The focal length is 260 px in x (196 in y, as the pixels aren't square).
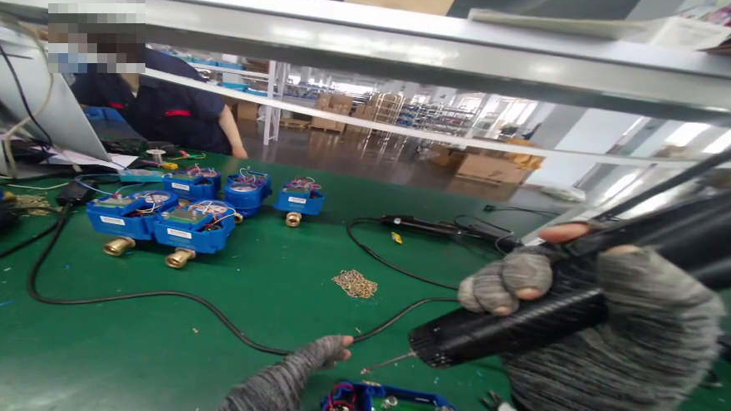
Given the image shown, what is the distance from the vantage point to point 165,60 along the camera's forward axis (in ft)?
2.96

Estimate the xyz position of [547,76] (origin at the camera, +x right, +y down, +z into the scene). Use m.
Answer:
(0.188, -0.182, 0.343)

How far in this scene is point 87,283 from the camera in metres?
0.31

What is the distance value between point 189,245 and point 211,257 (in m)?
0.08

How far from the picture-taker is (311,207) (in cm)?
62.6

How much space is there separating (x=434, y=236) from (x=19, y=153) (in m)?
1.45

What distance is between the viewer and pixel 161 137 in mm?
1057

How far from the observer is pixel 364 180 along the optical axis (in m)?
2.06

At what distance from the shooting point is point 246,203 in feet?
1.84

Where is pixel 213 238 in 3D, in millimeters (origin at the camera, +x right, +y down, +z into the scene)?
(-253, 71, 384)

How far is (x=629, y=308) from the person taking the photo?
0.12 m

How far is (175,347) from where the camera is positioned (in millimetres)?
260

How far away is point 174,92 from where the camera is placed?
3.088ft

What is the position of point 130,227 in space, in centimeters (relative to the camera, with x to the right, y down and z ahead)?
(-40.1, 4.6, 36.5)
